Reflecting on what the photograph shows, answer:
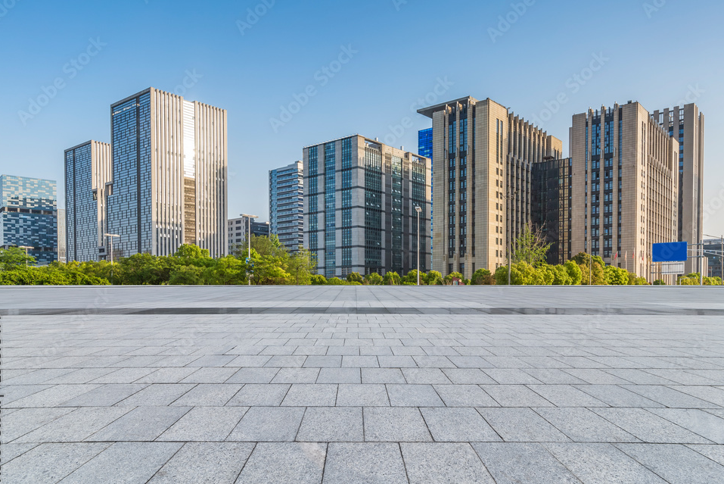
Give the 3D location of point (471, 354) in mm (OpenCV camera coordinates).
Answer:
(1684, 1729, 6486)

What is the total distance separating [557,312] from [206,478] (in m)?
12.5

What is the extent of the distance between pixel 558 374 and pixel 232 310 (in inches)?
400

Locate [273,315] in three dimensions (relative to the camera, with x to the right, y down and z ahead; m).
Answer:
(-2.48, 2.07, 11.73)

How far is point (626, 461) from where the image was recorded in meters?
2.94

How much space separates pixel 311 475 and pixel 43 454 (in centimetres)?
199

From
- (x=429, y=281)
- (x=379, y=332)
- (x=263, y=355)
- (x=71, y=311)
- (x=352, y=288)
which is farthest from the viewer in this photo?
(x=429, y=281)

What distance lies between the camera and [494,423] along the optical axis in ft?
11.8

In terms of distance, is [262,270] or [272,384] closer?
[272,384]

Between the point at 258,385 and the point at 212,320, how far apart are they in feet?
21.4

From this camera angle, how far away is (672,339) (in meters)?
7.82

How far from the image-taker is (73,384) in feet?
15.5

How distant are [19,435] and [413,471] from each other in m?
3.12

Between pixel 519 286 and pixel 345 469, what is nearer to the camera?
pixel 345 469

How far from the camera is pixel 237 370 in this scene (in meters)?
5.43

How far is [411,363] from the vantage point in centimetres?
578

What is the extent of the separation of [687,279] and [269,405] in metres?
97.7

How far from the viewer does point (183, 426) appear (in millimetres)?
3492

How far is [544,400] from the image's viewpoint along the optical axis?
425 cm

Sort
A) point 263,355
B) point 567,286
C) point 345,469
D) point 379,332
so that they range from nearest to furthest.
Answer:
1. point 345,469
2. point 263,355
3. point 379,332
4. point 567,286

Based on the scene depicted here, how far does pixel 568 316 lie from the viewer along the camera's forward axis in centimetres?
1182

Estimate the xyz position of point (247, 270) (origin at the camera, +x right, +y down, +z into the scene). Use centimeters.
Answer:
(-1239, 306, 4505)

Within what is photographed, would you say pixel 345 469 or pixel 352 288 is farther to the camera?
pixel 352 288
